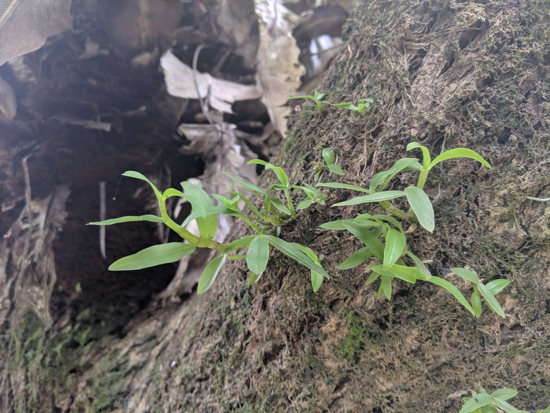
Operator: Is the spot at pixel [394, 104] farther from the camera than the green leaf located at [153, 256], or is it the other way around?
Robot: the spot at pixel [394, 104]
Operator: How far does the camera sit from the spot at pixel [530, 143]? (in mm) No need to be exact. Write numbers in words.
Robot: one hundred ninety millimetres
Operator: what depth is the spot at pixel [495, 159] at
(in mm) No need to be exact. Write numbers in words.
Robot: one hundred ninety-two millimetres
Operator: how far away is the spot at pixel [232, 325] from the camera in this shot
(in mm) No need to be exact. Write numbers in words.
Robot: two hundred sixty-one millimetres
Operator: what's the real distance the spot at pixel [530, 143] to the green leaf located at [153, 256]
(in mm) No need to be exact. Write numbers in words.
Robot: two hundred twenty-four millimetres
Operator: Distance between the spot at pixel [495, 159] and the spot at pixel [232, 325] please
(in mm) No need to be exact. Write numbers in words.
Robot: two hundred ten millimetres
